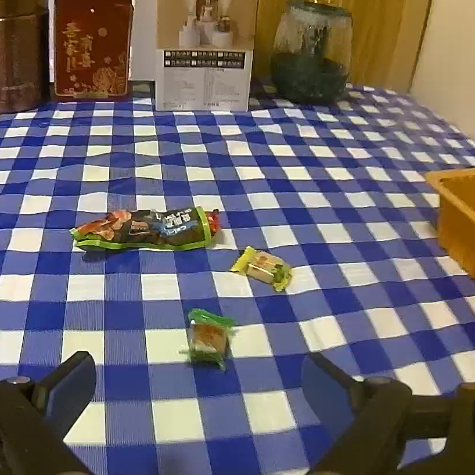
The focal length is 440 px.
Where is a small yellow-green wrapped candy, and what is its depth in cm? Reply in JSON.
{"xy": [264, 270], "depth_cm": 32.3}
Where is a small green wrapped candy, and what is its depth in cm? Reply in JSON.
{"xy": [209, 339], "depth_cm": 26.3}
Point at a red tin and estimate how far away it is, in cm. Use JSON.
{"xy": [93, 43], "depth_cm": 52.2}
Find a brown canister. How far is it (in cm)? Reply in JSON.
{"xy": [11, 43], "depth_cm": 48.5}
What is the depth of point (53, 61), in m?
0.548
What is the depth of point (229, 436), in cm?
22.5
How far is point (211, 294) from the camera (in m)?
0.312
